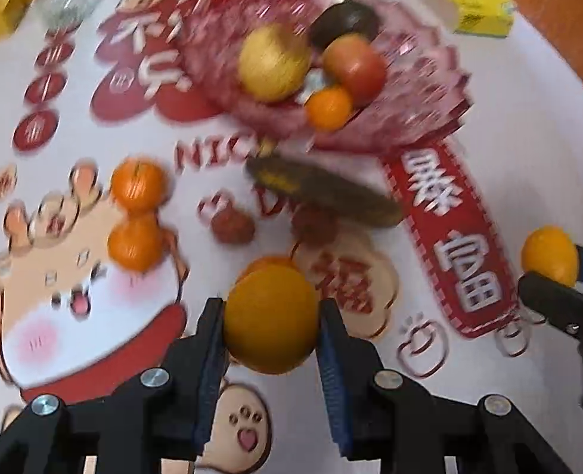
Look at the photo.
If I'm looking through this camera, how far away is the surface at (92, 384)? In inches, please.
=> 8.3
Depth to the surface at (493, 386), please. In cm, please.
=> 24.6
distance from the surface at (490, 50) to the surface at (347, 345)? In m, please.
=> 0.562
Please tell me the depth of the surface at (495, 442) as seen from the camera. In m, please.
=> 0.057
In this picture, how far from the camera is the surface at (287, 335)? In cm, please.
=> 10.4
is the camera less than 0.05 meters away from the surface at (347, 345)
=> no
